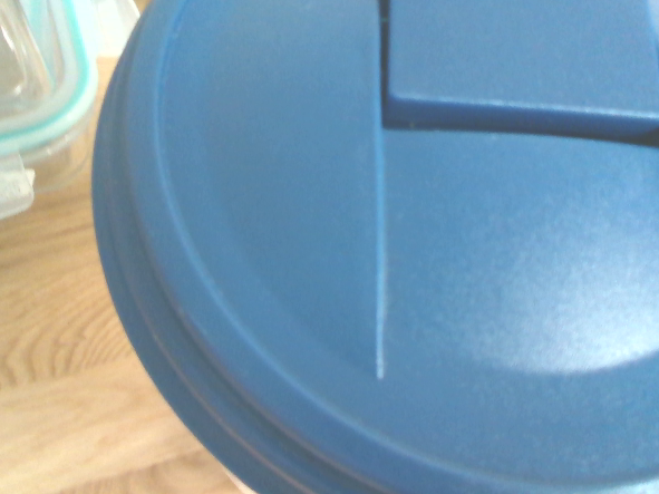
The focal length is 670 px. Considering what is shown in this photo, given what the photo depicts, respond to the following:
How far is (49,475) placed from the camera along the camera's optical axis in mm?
289

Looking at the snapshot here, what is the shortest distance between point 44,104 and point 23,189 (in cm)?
3.8

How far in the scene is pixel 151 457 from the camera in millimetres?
296

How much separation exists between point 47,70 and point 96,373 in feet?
0.45

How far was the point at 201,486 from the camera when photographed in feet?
0.96

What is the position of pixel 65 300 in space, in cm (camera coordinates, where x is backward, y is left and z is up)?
(-32.4, 12.6, -2.6)

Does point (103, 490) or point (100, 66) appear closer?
point (103, 490)

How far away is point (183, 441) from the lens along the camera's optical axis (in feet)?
0.99

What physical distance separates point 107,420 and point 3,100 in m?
0.15

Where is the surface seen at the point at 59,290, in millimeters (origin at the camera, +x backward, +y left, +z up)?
(-326, 129, -21)

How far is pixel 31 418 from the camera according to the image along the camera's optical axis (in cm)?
29.8

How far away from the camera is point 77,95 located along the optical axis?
29.9cm

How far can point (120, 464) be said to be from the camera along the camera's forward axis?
0.963 feet

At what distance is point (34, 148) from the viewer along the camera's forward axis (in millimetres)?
292

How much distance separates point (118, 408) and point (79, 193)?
0.12 m

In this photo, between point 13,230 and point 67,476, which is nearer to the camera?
point 67,476

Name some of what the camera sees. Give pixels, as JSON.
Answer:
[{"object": "blue lid", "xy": [415, 262]}]
